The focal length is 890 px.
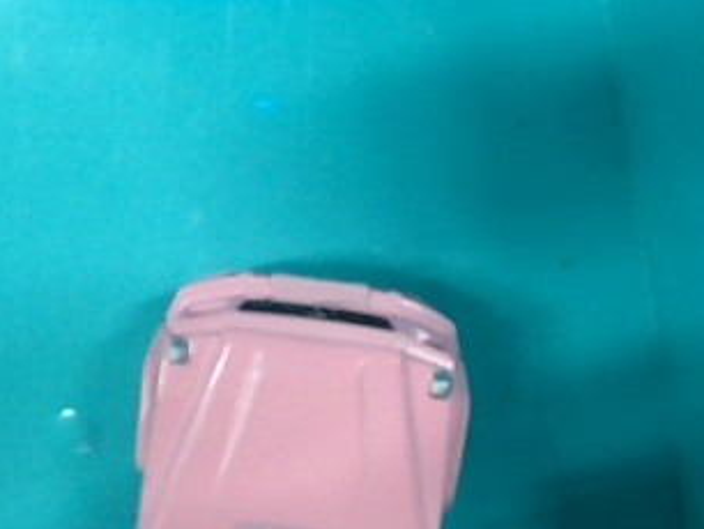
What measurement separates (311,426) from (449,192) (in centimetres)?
4.8

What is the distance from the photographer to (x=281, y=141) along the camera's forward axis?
15.3 cm

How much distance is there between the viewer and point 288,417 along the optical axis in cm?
13.6

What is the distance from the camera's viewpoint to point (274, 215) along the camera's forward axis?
15.6cm

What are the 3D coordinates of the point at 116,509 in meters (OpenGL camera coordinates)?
(-0.045, -0.047, -0.166)

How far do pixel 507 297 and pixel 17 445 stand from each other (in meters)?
0.094

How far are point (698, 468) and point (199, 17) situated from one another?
0.119 metres

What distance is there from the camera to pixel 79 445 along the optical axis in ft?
0.534

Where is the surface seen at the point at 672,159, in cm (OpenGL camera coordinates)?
(5.0, 1.6, -14.3)

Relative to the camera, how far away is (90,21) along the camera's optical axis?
0.147 metres

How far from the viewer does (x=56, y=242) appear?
0.155 m

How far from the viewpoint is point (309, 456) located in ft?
0.445

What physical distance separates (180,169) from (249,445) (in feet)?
0.162

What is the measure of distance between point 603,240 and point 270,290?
6.0cm

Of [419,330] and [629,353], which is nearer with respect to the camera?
[419,330]

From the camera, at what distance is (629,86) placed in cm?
15.1

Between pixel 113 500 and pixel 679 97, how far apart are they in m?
0.121

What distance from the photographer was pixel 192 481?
0.134 meters

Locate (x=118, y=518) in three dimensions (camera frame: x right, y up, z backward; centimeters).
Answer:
(-4.5, -4.9, -16.7)
